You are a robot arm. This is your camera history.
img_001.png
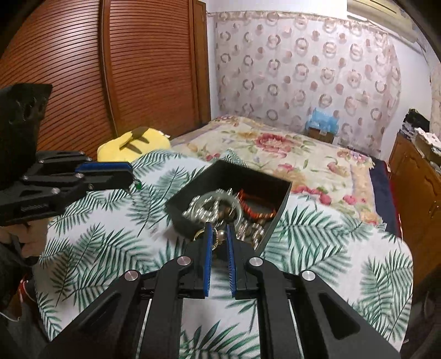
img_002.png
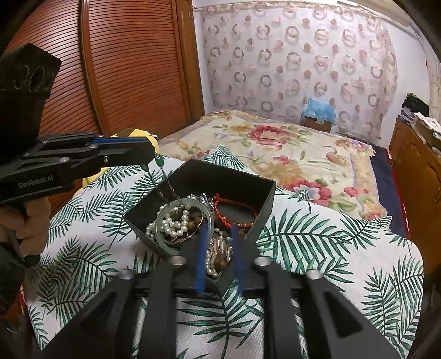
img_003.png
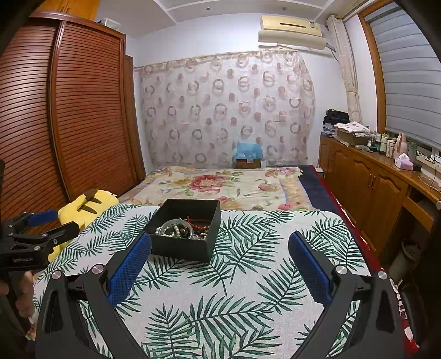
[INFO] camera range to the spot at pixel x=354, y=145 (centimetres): 121.0
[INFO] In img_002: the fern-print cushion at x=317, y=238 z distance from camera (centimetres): 18.1
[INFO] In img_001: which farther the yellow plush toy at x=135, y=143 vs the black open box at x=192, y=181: yellow plush toy
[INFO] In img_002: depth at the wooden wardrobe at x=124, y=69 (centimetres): 67.7
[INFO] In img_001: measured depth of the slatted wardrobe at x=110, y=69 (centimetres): 57.9
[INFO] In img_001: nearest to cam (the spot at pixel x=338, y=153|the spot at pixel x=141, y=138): spot at pixel x=141, y=138
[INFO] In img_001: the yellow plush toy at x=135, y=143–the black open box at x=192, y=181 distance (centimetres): 56.9
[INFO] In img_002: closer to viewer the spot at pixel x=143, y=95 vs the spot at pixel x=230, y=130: spot at pixel x=143, y=95
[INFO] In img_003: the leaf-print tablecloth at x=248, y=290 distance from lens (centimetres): 22.0
